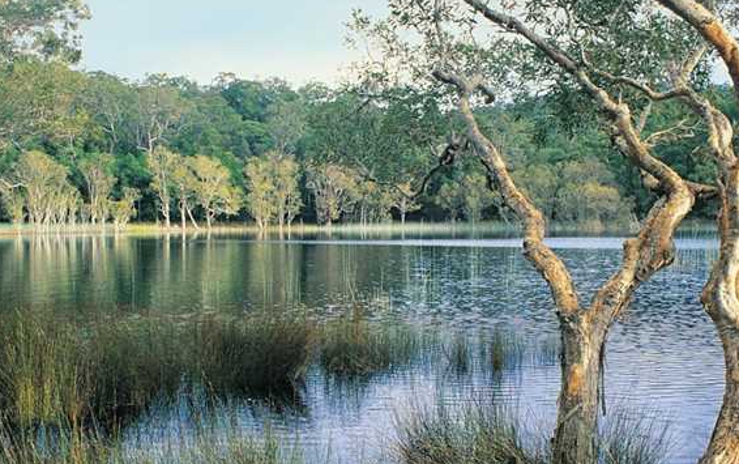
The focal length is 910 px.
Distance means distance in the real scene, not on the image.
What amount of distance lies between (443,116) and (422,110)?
0.23 meters

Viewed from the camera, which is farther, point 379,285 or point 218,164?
point 218,164

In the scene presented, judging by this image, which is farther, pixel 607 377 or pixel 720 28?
pixel 607 377

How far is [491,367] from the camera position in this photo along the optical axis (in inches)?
540

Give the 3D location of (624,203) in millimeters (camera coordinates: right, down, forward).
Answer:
(17791, -1992, 63861)

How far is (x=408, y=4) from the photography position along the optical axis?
9353 mm

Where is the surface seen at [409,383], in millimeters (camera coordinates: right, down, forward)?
(554, 2106, 12663)

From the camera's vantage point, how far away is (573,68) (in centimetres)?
742

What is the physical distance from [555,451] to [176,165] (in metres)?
69.5

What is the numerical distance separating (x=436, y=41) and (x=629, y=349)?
28.8ft

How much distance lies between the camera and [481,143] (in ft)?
26.6

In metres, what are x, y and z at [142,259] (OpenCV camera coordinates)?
(-10.34, 1.26, 41.72)

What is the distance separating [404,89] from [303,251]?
38080mm

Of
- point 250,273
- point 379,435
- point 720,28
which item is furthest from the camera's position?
point 250,273

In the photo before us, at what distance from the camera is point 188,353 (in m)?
12.1

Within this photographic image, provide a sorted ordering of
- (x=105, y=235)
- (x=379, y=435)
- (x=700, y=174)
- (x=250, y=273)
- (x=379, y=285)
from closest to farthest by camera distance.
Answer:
(x=379, y=435)
(x=379, y=285)
(x=250, y=273)
(x=700, y=174)
(x=105, y=235)

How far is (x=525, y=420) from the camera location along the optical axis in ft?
33.7

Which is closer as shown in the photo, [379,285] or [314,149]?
[314,149]

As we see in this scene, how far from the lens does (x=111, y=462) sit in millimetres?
6638

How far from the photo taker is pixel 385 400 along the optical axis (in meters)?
11.6

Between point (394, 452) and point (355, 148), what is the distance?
377 cm

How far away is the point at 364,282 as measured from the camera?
94.7 feet

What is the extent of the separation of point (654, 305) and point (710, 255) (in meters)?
19.1
